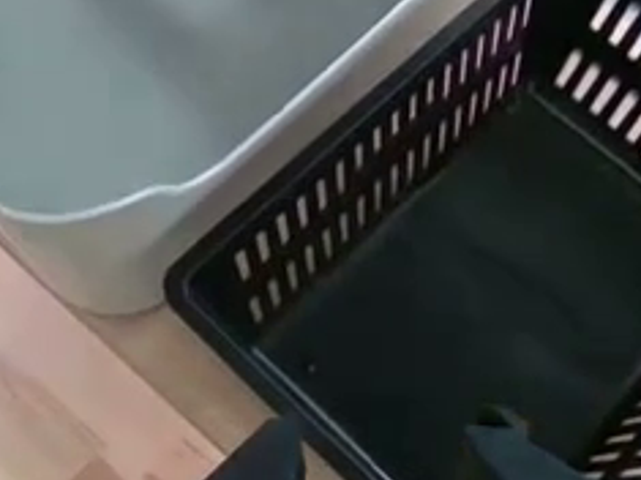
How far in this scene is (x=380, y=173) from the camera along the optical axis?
0.238 m

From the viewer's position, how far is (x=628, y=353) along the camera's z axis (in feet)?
0.815

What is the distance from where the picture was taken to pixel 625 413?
238mm

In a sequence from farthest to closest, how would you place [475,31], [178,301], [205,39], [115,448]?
[115,448], [205,39], [475,31], [178,301]

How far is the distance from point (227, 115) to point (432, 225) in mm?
74

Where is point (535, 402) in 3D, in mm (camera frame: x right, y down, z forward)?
(59, 45, 242)

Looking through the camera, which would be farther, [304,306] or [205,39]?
[205,39]

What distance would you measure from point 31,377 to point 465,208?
228 millimetres

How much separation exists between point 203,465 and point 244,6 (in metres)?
0.196

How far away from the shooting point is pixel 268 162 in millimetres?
219

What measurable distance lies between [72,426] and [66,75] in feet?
0.561

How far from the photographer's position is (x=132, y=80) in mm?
285

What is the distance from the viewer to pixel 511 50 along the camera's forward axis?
257 mm

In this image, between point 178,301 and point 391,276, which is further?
point 391,276

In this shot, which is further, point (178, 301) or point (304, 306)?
point (304, 306)

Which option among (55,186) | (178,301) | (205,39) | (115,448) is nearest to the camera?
(178,301)

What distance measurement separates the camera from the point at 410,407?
9.41 inches

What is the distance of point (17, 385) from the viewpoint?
1.284ft

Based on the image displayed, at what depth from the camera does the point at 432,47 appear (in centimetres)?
22.6

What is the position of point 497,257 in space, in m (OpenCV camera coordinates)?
(0.051, 0.005, 0.256)

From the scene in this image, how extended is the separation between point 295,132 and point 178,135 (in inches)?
2.70

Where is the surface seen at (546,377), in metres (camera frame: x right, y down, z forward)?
(0.062, 0.038, 0.244)

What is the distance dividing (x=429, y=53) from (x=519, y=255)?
67 millimetres
